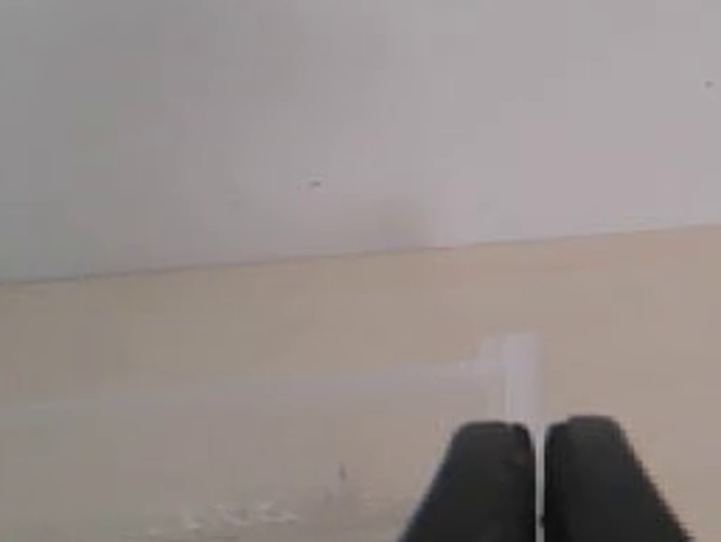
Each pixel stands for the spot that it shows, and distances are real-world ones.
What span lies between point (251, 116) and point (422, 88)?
0.089 metres

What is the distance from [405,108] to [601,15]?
110mm

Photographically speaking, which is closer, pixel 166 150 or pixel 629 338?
pixel 629 338

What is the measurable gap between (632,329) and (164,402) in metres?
0.225

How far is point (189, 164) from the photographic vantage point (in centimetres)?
72.8

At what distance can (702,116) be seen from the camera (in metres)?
0.684

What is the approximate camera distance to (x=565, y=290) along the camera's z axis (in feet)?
2.200

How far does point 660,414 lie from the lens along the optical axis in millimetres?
558

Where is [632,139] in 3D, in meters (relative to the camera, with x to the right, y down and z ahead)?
(0.139, -0.067, 0.694)

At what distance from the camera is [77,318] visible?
713 mm

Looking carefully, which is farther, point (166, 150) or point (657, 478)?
point (166, 150)

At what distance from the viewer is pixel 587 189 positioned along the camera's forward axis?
0.712m

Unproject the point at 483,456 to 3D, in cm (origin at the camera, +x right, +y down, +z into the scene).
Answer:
(1.0, 1.4, 10.9)

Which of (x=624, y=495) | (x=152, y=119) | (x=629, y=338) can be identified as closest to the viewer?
(x=624, y=495)

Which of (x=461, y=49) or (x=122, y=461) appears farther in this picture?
(x=461, y=49)

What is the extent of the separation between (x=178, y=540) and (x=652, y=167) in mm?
314

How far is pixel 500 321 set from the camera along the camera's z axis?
649 mm

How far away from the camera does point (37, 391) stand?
64.7 centimetres

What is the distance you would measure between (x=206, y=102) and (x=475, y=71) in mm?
137

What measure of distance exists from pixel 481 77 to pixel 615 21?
2.88 inches

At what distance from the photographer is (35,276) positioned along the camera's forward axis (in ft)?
2.529

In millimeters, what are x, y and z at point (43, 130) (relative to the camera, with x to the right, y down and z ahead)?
(-160, -72, 726)

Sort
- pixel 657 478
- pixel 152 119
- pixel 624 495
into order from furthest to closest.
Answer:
pixel 152 119 → pixel 657 478 → pixel 624 495
